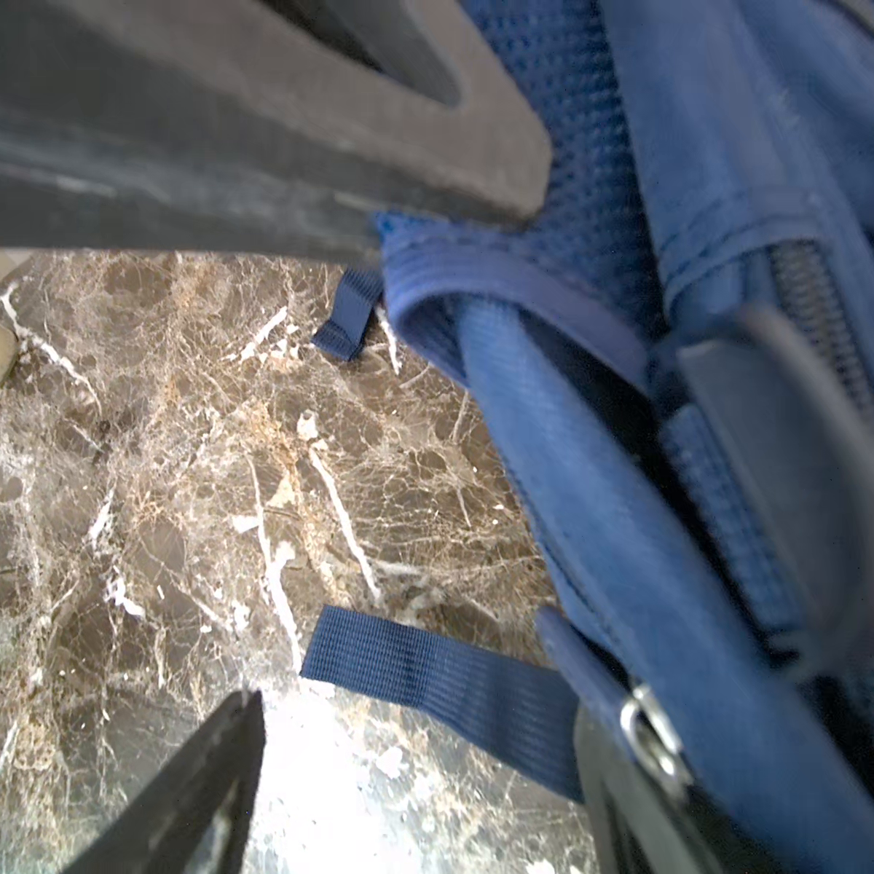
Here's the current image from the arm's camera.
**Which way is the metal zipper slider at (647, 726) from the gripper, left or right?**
Right.

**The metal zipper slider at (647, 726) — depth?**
73 millimeters.

